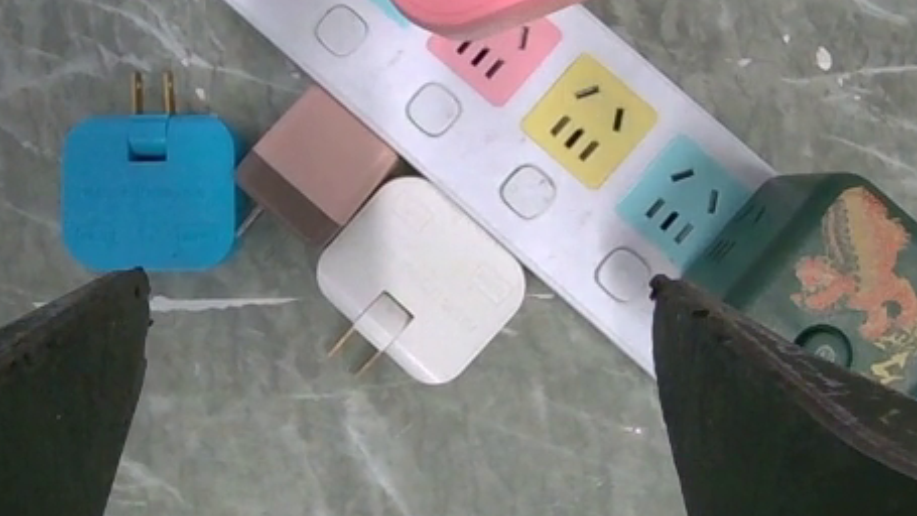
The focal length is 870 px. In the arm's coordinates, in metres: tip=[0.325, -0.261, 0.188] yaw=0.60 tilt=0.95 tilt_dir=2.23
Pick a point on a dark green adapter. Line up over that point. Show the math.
Dark green adapter: pixel (823, 261)
Where the gripper would land: (454, 260)
Offset right in the picture ≈ 0.102 m
Offset up in the picture ≈ 0.003 m
Picture right, in the arm's axes = (cos(yaw), sin(yaw)) = (cos(0.60), sin(0.60)) = (0.825, 0.565)
Picture up, in the arm's axes = (-sin(yaw), cos(yaw)) = (-0.565, 0.825)
Move = offset right × picture right + offset up × picture up = 0.102 × (0.825, 0.565) + 0.003 × (-0.565, 0.825) = (0.082, 0.060) m
New position = tip + move = (0.325, -0.261) + (0.082, 0.060) = (0.407, -0.201) m
Distance to move = √(0.082² + 0.060²) = 0.102 m
Lined up to begin with (within 0.02 m)? 0.102 ≥ 0.02, so no
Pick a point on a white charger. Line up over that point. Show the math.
White charger: pixel (420, 279)
Where the gripper would land: (454, 260)
Offset right in the picture ≈ -0.013 m
Offset up in the picture ≈ -0.006 m
Picture right, in the arm's axes = (cos(yaw), sin(yaw)) = (cos(0.60), sin(0.60)) = (0.825, 0.565)
Picture up, in the arm's axes = (-sin(yaw), cos(yaw)) = (-0.565, 0.825)
Move = offset right × picture right + offset up × picture up = -0.013 × (0.825, 0.565) + (-0.006) × (-0.565, 0.825) = (-0.007, -0.012) m
New position = tip + move = (0.325, -0.261) + (-0.007, -0.012) = (0.318, -0.273) m
Distance to move = √((-0.007)² + (-0.012)²) = 0.014 m
Lined up to begin with (within 0.02 m)? 0.014 < 0.02, so yes
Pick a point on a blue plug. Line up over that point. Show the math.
Blue plug: pixel (154, 200)
Where the gripper would land: (454, 260)
Offset right in the picture ≈ -0.109 m
Offset up in the picture ≈ 0.020 m
Picture right, in the arm's axes = (cos(yaw), sin(yaw)) = (cos(0.60), sin(0.60)) = (0.825, 0.565)
Picture up, in the arm's axes = (-sin(yaw), cos(yaw)) = (-0.565, 0.825)
Move = offset right × picture right + offset up × picture up = -0.109 × (0.825, 0.565) + 0.020 × (-0.565, 0.825) = (-0.101, -0.045) m
New position = tip + move = (0.325, -0.261) + (-0.101, -0.045) = (0.224, -0.306) m
Distance to move = √((-0.101)² + (-0.045)²) = 0.111 m
Lined up to begin with (within 0.02 m)? 0.111 ≥ 0.02, so no
